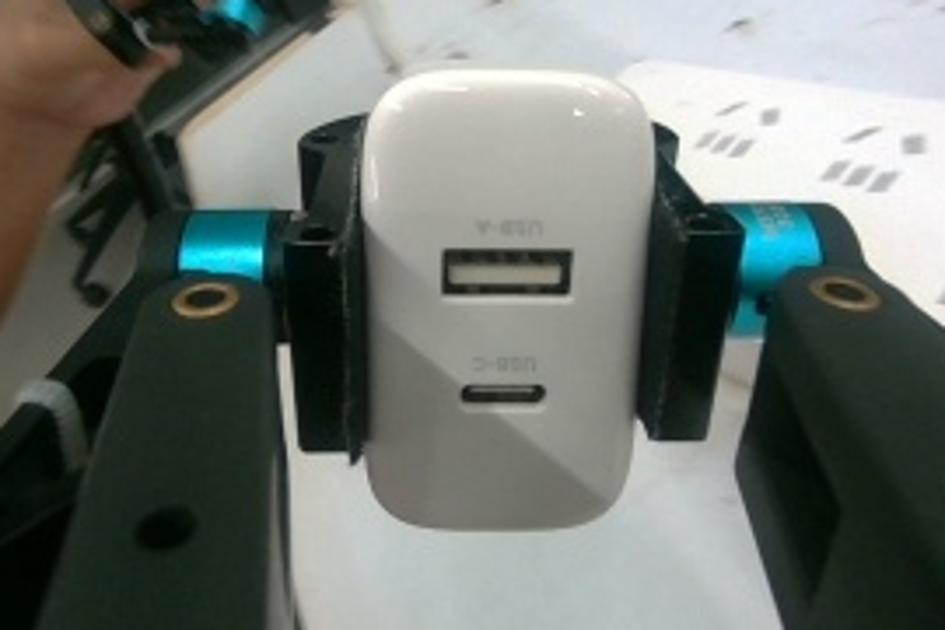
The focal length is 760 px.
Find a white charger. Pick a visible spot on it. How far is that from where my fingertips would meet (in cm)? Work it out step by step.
Where the fingertips would meet: pixel (478, 275), depth ≈ 11.2 cm
White charger: pixel (505, 183), depth ≈ 9.1 cm
Ahead = object depth − fingertip depth = 9.1 − 11.2 = -2.1 cm
Right of the fingertips ≈ 0.2 cm
Down from the fingertips ≈ -1.2 cm
Straight-line distance = √(ahead² + right² + down²) = √((-2.1)² + 0.2² + (-1.2)²) = 2.4 cm
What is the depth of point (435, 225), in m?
0.092
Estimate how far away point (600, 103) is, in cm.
9.0
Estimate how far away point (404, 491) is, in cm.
10.0
